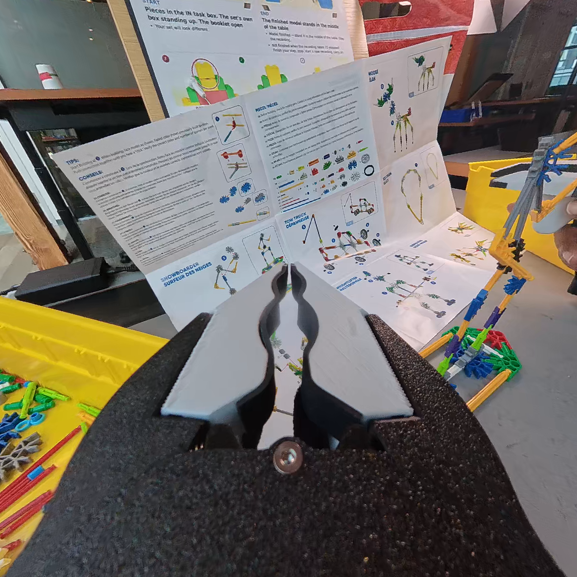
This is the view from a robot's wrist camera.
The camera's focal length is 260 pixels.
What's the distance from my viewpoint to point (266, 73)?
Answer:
Approx. 330mm
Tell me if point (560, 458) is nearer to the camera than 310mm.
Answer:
Yes
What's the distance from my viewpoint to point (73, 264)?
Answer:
Approx. 420mm
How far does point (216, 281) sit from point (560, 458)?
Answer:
Approx. 359mm
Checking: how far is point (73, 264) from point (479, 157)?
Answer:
Approx. 1022mm
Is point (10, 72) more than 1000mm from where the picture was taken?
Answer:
Yes
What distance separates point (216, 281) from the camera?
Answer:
Approx. 354mm
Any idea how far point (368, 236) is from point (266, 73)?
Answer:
Approx. 271mm
